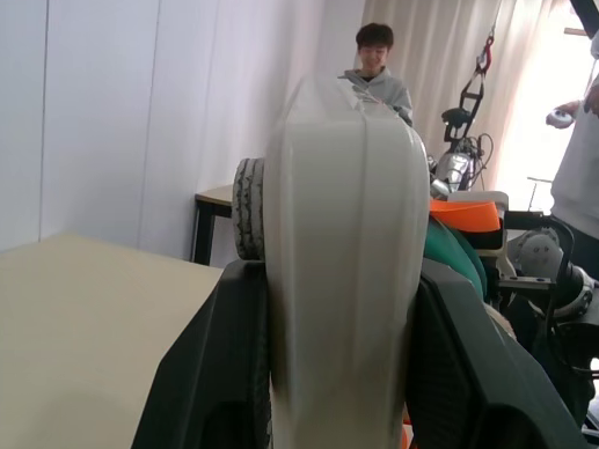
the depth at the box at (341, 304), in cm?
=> I'd estimate 7.4 cm.
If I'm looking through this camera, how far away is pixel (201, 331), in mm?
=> 68 mm, roughly.
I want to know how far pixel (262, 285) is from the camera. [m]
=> 0.077 m, roughly.
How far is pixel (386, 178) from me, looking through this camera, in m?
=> Maybe 0.070 m.
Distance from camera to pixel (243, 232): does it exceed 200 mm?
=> No
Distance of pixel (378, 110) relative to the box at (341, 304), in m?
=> I get 0.034 m.
